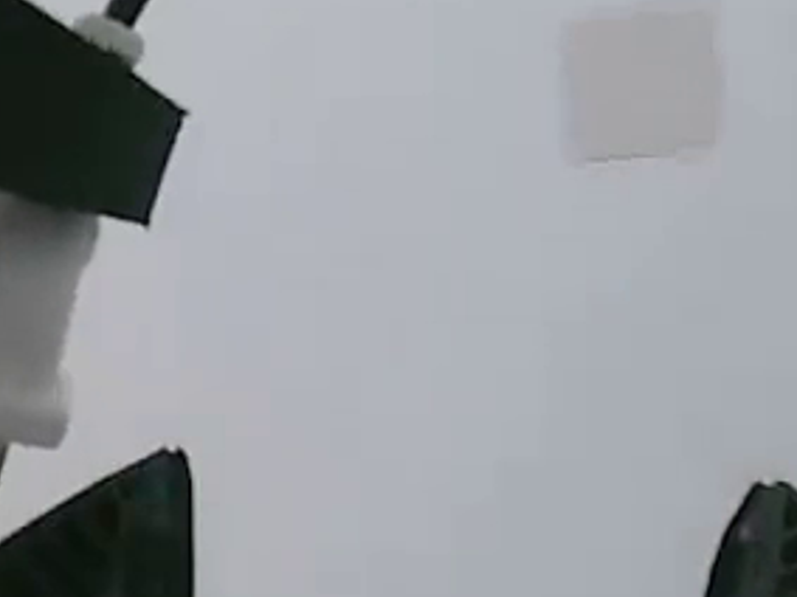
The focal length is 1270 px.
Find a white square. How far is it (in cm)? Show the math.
Position in the image: (643, 66)
Edges: (638, 6), (649, 155)
Apparent size = sqrt((649 - 638)**2 + (155 - 6)**2) = 149 px
True size ~ 5.4 cm
Depth = focal length * true size / apparent size = 1270 * 5.4 / 149 = 46.0 cm
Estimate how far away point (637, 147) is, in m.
0.459
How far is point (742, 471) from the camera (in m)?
0.446
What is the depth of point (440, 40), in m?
0.486
